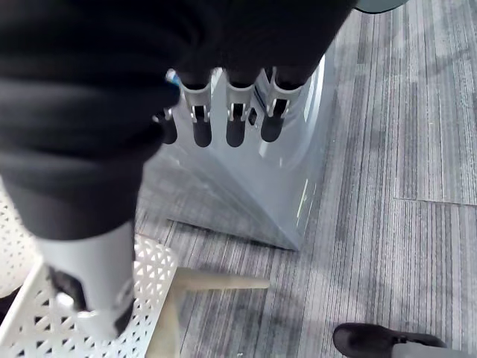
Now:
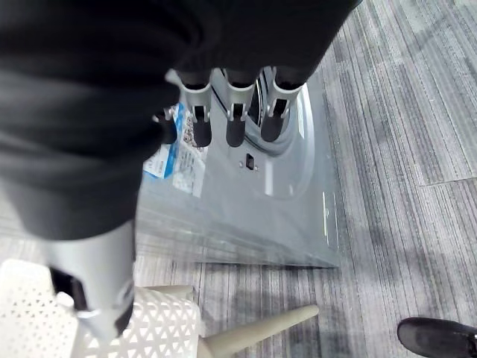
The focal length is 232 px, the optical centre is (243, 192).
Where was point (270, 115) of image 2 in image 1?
on the gripper
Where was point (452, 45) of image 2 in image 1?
on the gripper
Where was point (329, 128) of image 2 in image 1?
on the gripper
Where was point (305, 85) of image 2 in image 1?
on the gripper
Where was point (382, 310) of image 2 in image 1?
on the gripper
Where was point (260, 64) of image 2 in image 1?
on the gripper
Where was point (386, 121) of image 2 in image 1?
on the gripper
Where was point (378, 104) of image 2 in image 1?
on the gripper
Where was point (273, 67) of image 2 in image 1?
on the gripper
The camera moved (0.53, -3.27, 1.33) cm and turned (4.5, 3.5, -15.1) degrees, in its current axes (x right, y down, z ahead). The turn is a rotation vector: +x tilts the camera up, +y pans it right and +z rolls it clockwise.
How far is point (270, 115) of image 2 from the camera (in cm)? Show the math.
Same point in image 1: it moves with the camera, so can't triangulate
Depth by eye ≈ 14.9 cm
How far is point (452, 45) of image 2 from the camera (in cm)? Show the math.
Same point in image 1: it moves with the camera, so can't triangulate
Depth by eye ≈ 3.8 cm
